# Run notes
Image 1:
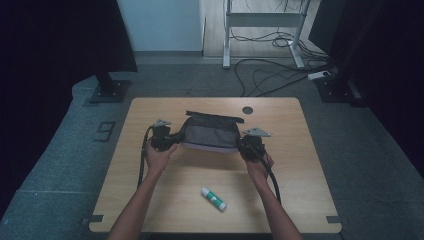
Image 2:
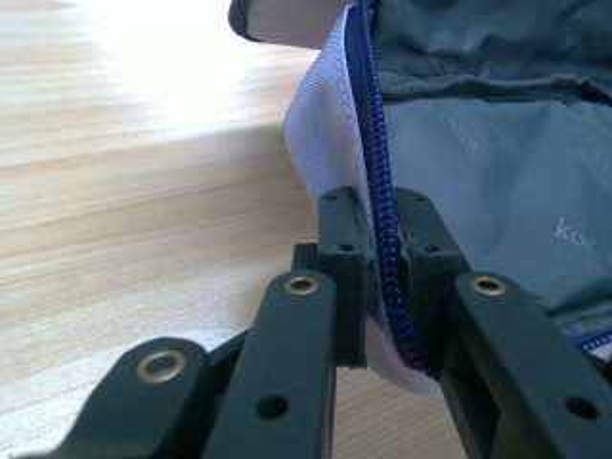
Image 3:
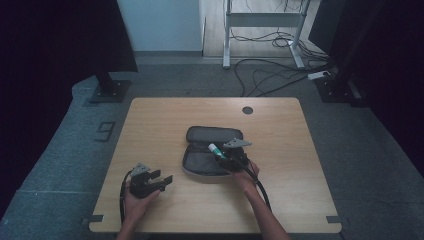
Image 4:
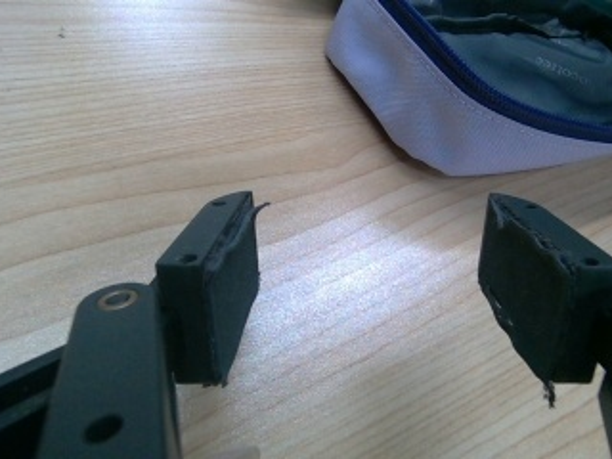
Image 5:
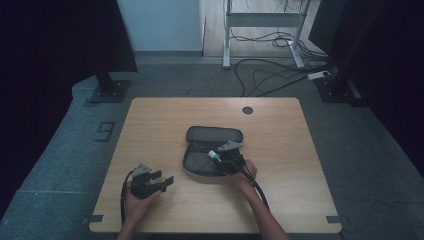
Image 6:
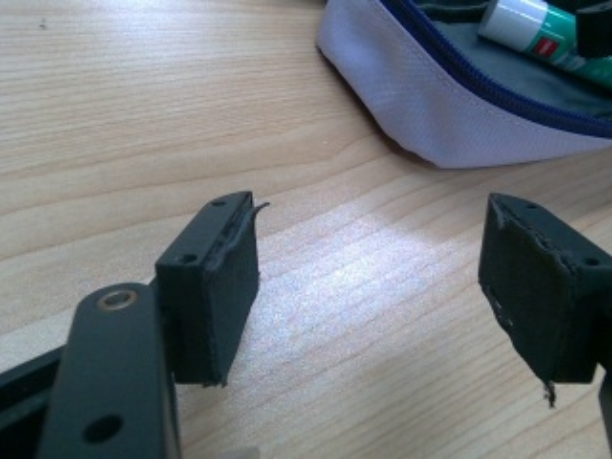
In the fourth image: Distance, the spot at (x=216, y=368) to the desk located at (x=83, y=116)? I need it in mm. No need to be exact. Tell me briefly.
Roughly 110mm in a straight line.
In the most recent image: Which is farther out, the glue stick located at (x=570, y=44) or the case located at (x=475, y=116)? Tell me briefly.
The glue stick, by depth.
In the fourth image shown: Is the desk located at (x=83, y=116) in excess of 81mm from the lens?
yes
